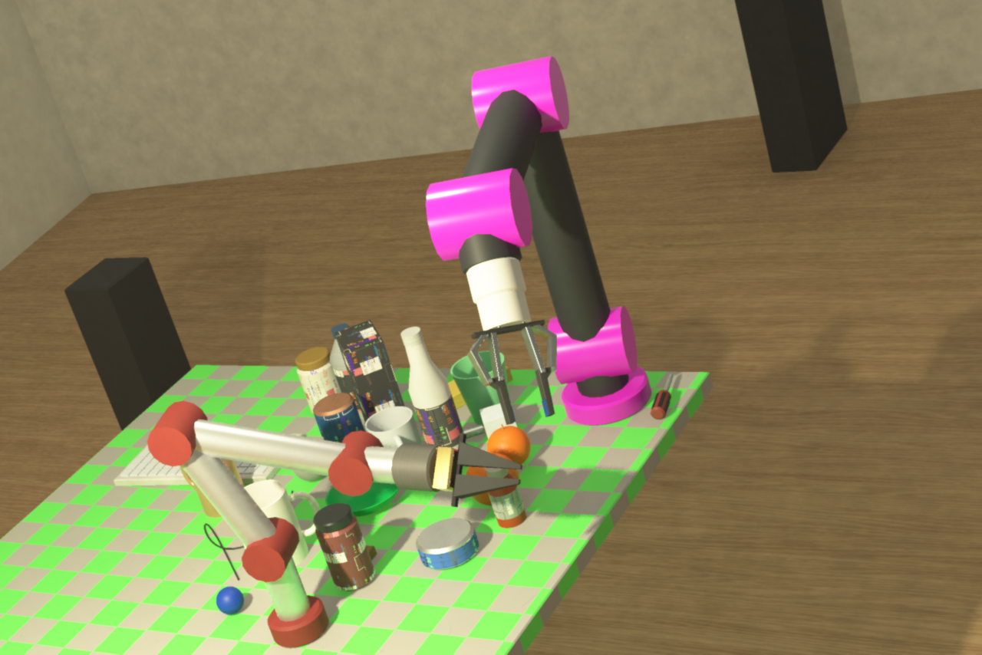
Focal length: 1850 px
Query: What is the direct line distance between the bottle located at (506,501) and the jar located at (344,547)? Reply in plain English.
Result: In the real scene, the bottle located at (506,501) and the jar located at (344,547) are separated by 0.8 ft, point to point.
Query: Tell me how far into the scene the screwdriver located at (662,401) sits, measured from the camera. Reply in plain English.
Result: The estimated depth of the screwdriver located at (662,401) from the camera is 9.2 ft.
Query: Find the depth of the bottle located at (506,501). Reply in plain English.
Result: In camera coordinates, the bottle located at (506,501) has a depth of 8.6 ft.
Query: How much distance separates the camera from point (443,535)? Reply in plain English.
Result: The distance between the camera and point (443,535) comes out to 8.5 ft.
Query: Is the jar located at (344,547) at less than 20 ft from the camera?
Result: Yes
